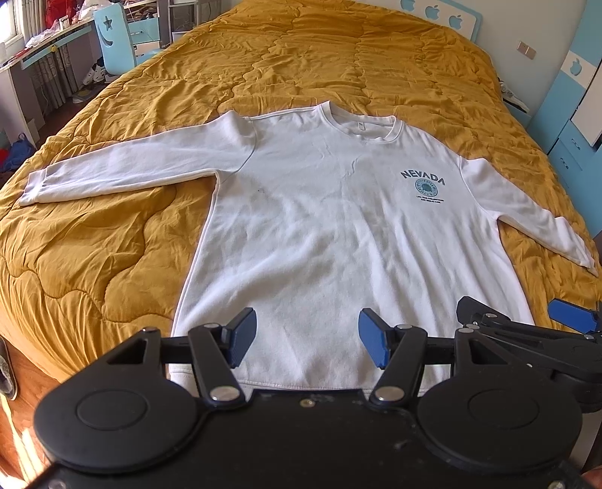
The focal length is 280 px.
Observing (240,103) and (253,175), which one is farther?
(240,103)

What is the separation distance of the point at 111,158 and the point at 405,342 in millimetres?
567

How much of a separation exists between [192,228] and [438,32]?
6.007ft

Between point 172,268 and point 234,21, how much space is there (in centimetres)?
140.9

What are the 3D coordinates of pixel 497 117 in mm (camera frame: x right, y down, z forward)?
(775, -527, 882)

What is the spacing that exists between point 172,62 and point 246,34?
0.497 meters

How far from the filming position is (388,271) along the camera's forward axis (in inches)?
13.35

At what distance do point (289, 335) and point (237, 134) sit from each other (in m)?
0.378

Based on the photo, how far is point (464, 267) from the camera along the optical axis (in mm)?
368

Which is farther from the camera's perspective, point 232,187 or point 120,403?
point 232,187

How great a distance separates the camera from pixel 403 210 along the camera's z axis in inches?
17.11

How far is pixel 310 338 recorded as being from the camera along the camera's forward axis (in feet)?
0.912

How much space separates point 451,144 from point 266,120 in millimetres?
460

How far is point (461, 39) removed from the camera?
4.107 ft

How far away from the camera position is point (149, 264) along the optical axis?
30.9 centimetres

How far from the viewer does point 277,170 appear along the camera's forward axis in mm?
456

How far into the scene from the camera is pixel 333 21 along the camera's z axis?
1171mm

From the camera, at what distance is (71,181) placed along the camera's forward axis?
36.8cm

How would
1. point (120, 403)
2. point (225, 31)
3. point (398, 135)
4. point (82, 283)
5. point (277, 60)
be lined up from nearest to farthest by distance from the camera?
point (120, 403) < point (82, 283) < point (398, 135) < point (277, 60) < point (225, 31)

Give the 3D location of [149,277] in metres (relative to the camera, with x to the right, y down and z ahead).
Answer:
(-0.190, 0.038, 0.295)

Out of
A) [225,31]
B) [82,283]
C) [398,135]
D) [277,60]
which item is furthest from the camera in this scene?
[225,31]

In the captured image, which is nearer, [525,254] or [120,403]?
[120,403]

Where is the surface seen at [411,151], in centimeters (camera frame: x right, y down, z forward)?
(21.7, -19.8, 55.0)
